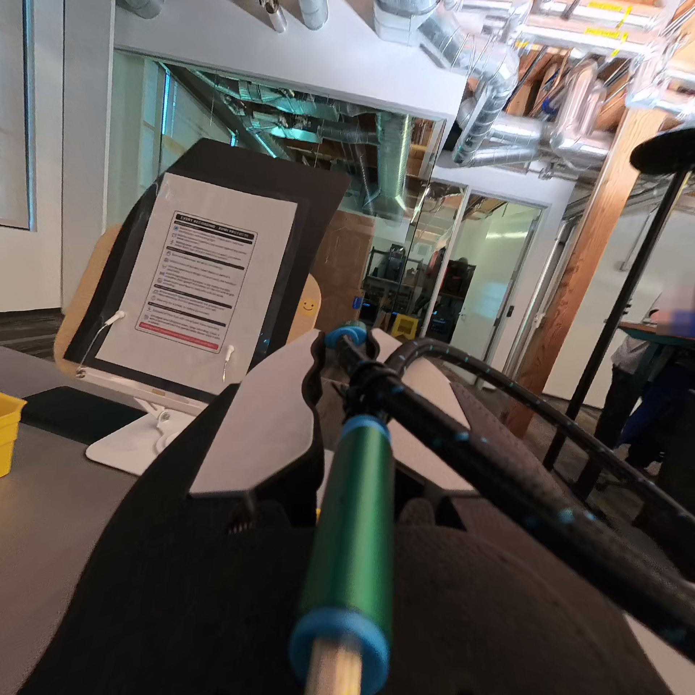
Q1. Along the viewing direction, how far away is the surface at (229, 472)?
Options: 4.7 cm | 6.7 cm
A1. 6.7 cm

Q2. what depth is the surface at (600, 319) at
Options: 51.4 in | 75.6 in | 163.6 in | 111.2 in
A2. 163.6 in

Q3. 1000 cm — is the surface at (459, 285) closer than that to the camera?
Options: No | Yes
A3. Yes

